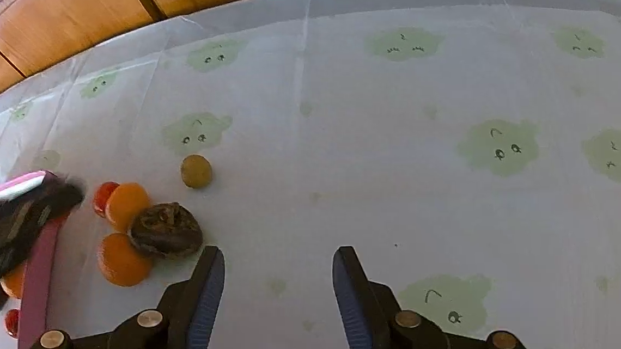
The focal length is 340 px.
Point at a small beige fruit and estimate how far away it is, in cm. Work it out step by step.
Pixel: (195, 167)
Edges: (196, 154), (196, 188)
Size in pixels = 188 - 154 = 34 px
Actual size ≈ 2.4 cm
Depth = focal length · actual size / size in pixels = 340 · 2.4 / 34 = 24.0 cm
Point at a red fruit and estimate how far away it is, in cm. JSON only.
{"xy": [104, 189], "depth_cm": 24.8}
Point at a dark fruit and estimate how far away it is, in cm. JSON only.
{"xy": [165, 228], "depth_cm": 20.0}
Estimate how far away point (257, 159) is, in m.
0.243
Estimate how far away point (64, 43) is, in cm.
45.4
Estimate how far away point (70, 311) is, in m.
0.222
